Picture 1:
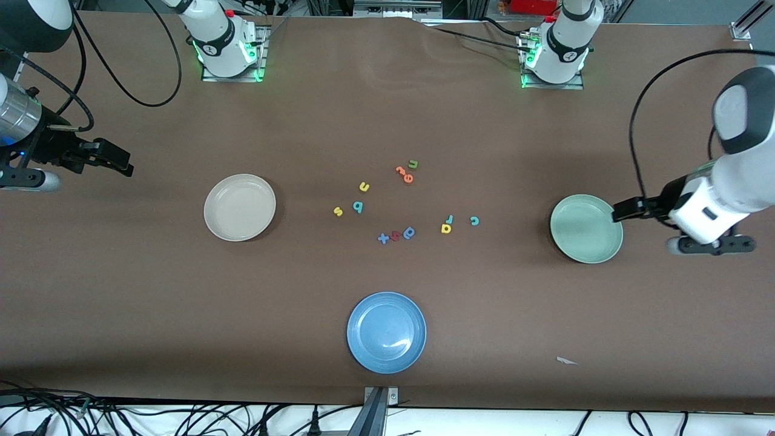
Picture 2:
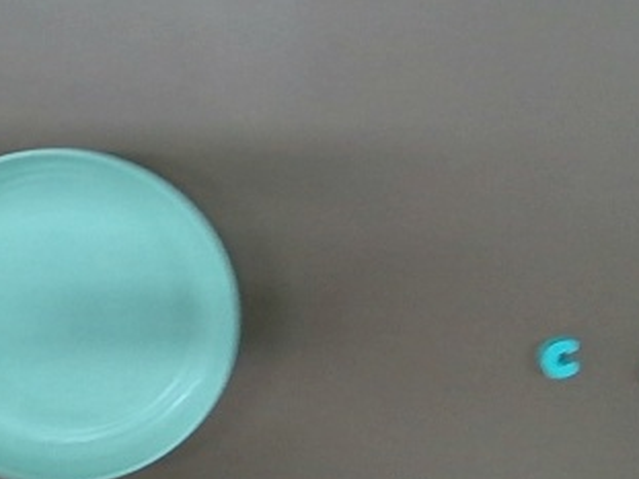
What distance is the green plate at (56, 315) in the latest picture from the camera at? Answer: 17.6 inches
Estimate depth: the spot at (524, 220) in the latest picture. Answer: 19.4 inches
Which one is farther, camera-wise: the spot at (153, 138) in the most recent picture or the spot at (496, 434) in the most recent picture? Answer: The spot at (496, 434) in the most recent picture
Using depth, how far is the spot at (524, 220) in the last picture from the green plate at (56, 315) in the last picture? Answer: 11.1 inches
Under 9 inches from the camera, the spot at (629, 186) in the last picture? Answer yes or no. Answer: No
